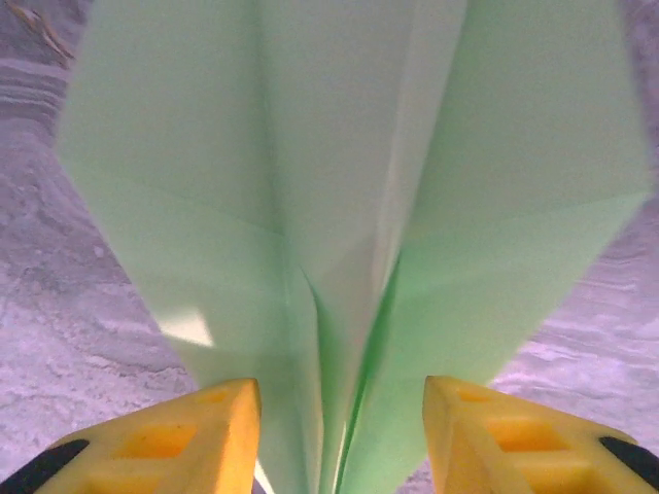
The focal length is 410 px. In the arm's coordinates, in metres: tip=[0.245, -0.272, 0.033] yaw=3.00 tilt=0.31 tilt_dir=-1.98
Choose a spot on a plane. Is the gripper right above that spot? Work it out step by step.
Plane: pixel (349, 185)
Spot straight below the gripper: (335, 371)
Offset right in the image ~ 0.004 m
Offset up in the image ~ 0.048 m
Image right, in the arm's axes = (cos(yaw), sin(yaw)) = (cos(3.00), sin(3.00)) = (-0.990, 0.141)
Image up, in the arm's axes = (-sin(yaw), cos(yaw)) = (-0.141, -0.990)
Move = offset right * image right + offset up * image up = 0.004 * (-0.990, 0.141) + 0.048 * (-0.141, -0.990) = (-0.011, -0.047) m
Goal = tip + move = (0.245, -0.272) + (-0.011, -0.047) = (0.234, -0.319) m
Distance to move = sqrt((-0.011)**2 + (-0.047)**2) = 0.048 m
Lined up (within 0.02 m)? 0.048 >= 0.02, so no
